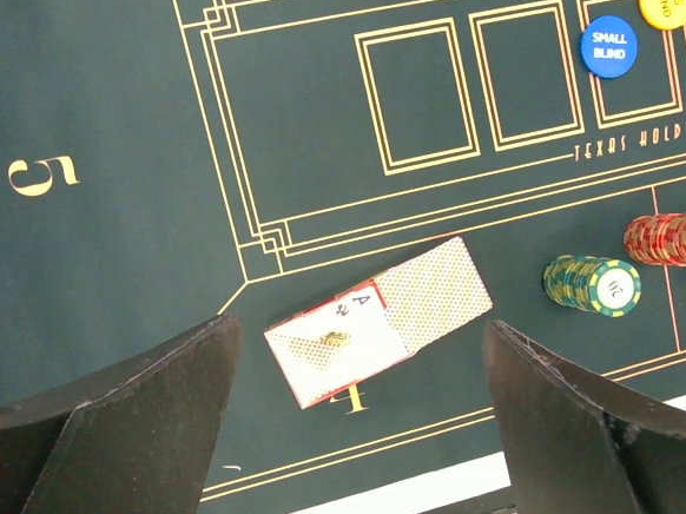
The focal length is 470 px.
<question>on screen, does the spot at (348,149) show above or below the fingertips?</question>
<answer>Above</answer>
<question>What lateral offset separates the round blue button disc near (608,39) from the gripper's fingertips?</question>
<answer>19.0cm to the right</answer>
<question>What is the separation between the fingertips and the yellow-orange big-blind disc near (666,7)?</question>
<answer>Approx. 40.9cm</answer>
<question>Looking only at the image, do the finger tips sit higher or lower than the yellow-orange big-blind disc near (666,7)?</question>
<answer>Lower</answer>
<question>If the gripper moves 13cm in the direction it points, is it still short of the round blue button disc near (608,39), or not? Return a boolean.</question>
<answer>True</answer>
